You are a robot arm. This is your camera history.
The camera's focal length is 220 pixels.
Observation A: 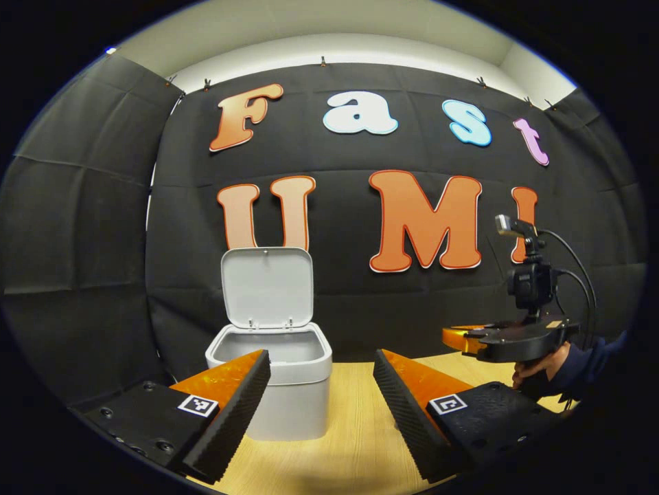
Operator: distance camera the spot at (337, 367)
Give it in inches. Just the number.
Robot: 27.9
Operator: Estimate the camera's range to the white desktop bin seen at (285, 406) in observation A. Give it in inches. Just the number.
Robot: 11.6
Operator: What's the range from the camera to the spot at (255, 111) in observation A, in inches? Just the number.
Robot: 26.3
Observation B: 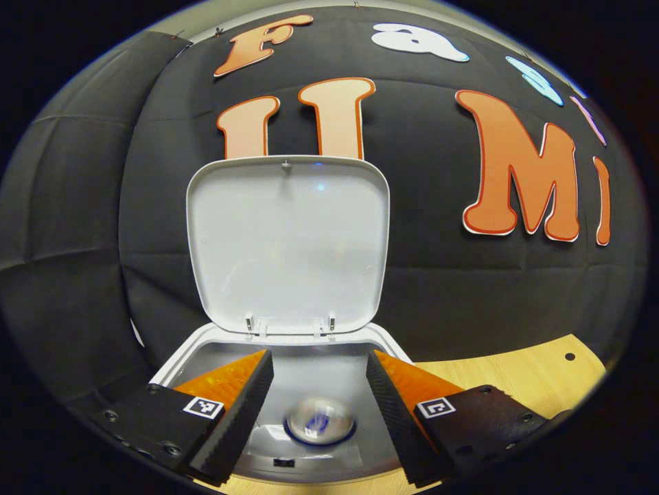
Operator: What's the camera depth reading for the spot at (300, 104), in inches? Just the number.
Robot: 13.5
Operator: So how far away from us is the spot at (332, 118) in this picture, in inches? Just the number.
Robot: 12.8
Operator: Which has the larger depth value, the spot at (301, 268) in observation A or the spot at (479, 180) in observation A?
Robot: spot at (479, 180) in observation A
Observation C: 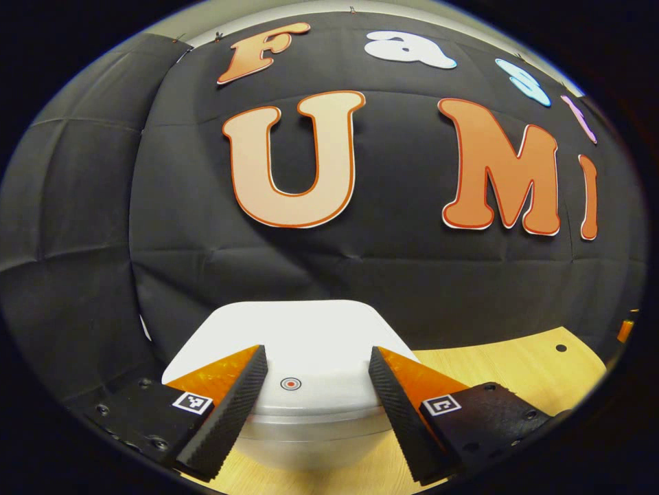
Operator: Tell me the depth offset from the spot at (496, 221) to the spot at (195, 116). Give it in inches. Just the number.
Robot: 2.5
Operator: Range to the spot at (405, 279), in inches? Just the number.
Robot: 18.0
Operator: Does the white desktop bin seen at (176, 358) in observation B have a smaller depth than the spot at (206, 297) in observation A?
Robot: yep
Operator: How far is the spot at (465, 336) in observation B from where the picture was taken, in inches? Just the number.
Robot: 16.4
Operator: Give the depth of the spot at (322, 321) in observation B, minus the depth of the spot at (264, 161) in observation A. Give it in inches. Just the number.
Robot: -16.3
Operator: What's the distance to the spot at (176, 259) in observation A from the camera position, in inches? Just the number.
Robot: 25.4
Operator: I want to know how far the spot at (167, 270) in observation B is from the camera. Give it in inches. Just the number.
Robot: 17.4
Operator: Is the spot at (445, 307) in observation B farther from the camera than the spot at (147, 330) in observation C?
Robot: nope
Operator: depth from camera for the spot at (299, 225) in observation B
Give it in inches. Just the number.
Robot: 8.4
